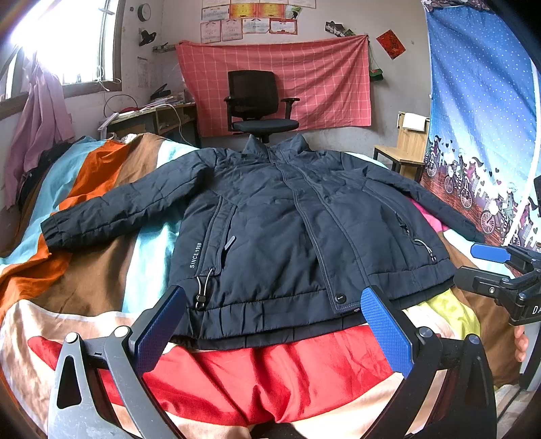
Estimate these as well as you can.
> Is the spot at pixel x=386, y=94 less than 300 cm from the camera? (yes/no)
yes
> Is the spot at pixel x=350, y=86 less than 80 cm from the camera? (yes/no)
no
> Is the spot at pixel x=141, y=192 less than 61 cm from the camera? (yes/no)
yes
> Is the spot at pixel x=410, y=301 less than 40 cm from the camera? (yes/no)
yes
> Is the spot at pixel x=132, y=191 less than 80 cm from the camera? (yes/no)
yes
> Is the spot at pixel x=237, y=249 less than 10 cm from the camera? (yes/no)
no
